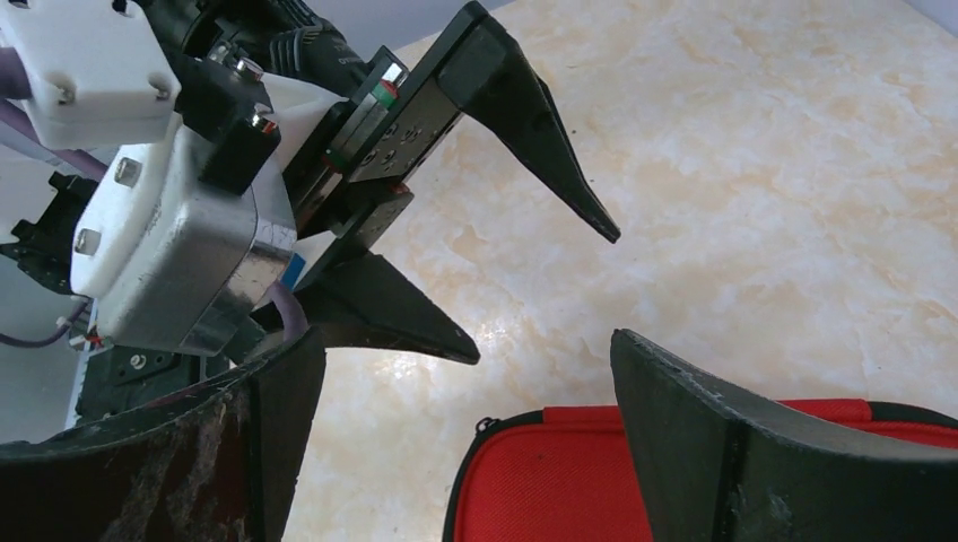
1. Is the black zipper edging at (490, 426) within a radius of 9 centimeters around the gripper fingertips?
No.
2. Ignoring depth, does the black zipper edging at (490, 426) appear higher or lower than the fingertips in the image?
Lower.
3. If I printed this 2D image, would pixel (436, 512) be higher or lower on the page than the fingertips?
Lower.
